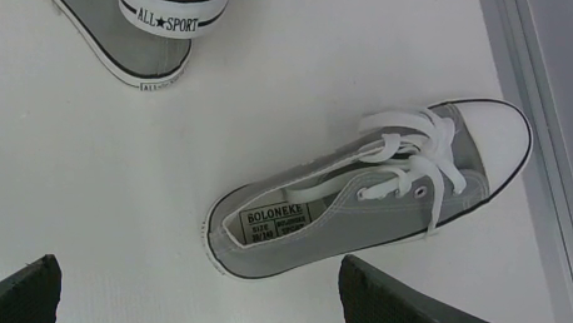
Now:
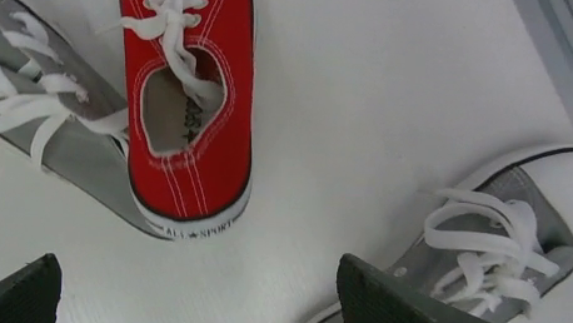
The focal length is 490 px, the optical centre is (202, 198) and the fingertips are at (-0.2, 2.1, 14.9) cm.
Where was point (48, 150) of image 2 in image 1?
out of view
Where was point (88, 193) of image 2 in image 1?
[74, 15]
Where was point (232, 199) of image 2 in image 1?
out of view
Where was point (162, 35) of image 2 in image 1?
out of view
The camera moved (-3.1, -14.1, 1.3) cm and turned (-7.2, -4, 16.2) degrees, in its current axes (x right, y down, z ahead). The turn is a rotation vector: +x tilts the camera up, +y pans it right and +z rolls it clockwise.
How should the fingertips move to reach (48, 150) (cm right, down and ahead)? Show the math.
In image 1: out of view, so can't triangulate
Depth ≈ 31.0 cm
Right of the camera = (x − centre x) × depth / focal length = (48 − 202) × 31.0 / 490 = -9.7 cm
Down from the camera = (y − centre y) × depth / focal length = (150 − 198) × 31.0 / 490 = -3.0 cm
Offset = (right, down, depth) − fingertips = (-9.7, -3.0, 31.0) − (-0.2, 2.1, 14.9) = (-9.5, -5.1, 16.1) cm
Would closing now pinch that exact spot? no
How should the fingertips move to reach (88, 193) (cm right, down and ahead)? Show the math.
In image 1: (74, 15)
Lens distortion: small
Corrected for the turn = (74, 15) rotated by (7.2, 4, -16.2) degrees = (48, -13)
Shift in y = -13 − 193 = -206 px
Pixels from centre = -13 − 198 = -211 px
Depth = (focal length × move down − pixels from centre × move ahead) / shift = (490 × (-14.1) − (-211) × 1.3) / (-206) = (-6909 − (-274.3)) / (-206) = -6634.7 / (-206) = 32.2 cm
Right of the camera = (x − centre x) × depth / focal length = (88 − 202) × 32.2 / 490 = -7.5 cm
Down from the camera = (y − centre y) × depth / focal length = (193 − 198) × 32.2 / 490 = -0.3 cm
Offset = (right, down, depth) − fingertips = (-7.5, -0.3, 32.2) − (-0.2, 2.1, 14.9) = (-7.3, -2.4, 17.3) cm
Would closing now pinch that exact spot? no
